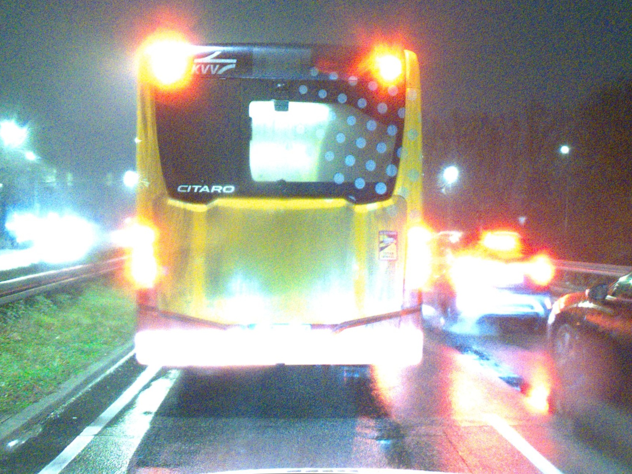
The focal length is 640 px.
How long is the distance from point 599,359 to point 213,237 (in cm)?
380

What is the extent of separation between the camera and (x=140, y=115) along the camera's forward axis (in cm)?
532

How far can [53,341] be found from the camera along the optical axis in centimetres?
790

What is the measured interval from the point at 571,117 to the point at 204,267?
44372 mm

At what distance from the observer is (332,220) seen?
213 inches

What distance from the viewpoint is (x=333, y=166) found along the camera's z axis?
540 centimetres

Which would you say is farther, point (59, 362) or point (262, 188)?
point (59, 362)

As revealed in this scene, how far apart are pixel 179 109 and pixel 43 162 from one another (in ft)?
214

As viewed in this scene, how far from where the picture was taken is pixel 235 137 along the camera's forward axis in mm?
5335

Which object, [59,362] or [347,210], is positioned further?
[59,362]

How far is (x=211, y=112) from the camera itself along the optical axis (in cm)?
529

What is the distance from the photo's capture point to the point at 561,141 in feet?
122

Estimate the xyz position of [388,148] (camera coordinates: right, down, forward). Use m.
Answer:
(0.62, -0.72, 5.46)

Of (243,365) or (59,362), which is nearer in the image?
(243,365)

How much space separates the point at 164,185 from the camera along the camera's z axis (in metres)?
5.33

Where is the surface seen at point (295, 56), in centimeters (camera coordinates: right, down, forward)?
(-18, -146, 542)

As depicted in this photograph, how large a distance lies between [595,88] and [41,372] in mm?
44028

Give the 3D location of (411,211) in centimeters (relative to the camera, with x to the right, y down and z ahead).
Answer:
(82, -21, 545)

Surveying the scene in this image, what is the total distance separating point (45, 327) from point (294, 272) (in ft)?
16.2

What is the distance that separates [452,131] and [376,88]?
2.45 feet

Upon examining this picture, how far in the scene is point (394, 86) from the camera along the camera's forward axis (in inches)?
211
